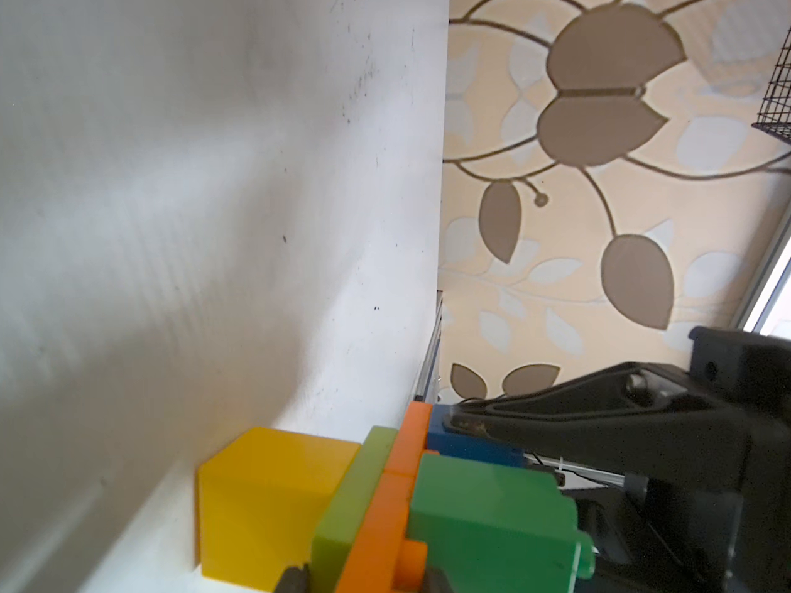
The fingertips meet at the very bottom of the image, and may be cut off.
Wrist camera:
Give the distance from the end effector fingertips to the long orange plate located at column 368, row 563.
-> 2.0 centimetres
